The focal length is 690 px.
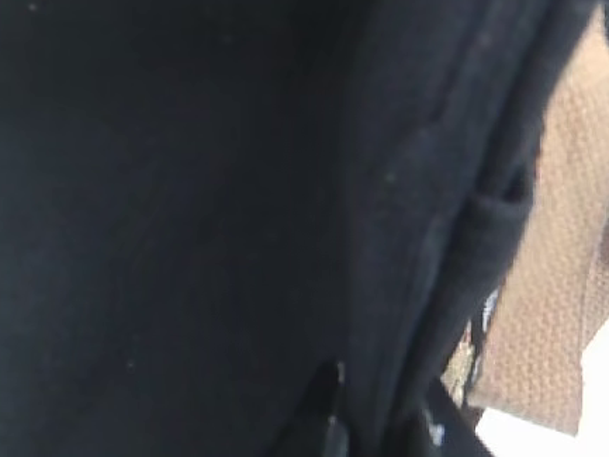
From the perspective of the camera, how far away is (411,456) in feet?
0.29

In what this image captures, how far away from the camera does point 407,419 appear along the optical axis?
9.5 cm

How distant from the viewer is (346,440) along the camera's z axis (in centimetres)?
9.1

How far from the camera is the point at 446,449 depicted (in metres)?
0.09

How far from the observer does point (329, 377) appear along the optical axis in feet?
0.36

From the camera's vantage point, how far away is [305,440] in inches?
3.57

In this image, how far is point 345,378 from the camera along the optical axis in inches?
4.28

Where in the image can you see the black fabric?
[137,194]
